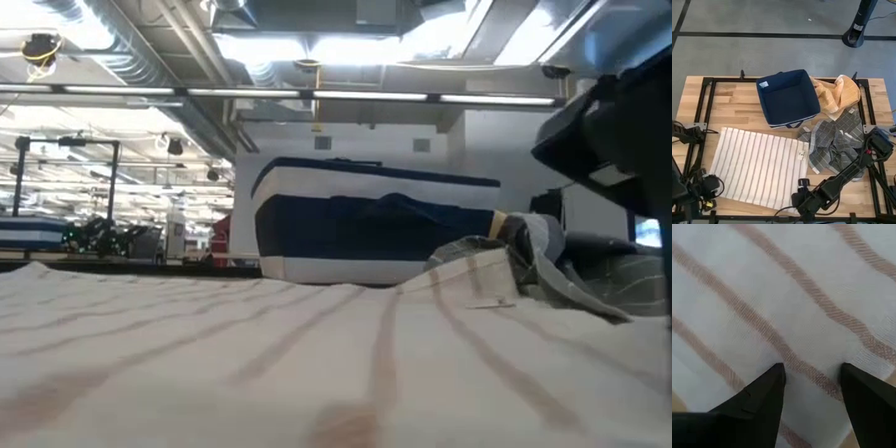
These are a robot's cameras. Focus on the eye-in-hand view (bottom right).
> Along the viewing direction, how far away is the cloth at pixel column 804, row 298? Use cm. Leave out the unit.
11
> Along the viewing direction, how far away is the point at column 735, row 266? Use cm. Leave out the unit.
11
> Along the viewing direction, how far away is the point at column 709, row 312? Use cm. Leave out the unit.
11
> Along the viewing direction, how far away is the point at column 883, row 392? Use cm. Leave out the unit.
7
> Along the viewing direction, how far away is the point at column 855, row 270? Use cm. Leave out the unit.
11
> Along the viewing direction, how far away is the point at column 804, row 297? Use cm. Leave out the unit.
11
